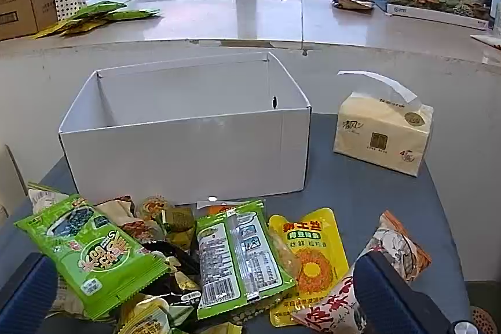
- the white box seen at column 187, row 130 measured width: 0.28 m
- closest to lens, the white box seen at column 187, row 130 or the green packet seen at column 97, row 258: the green packet
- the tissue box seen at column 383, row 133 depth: 0.44 m
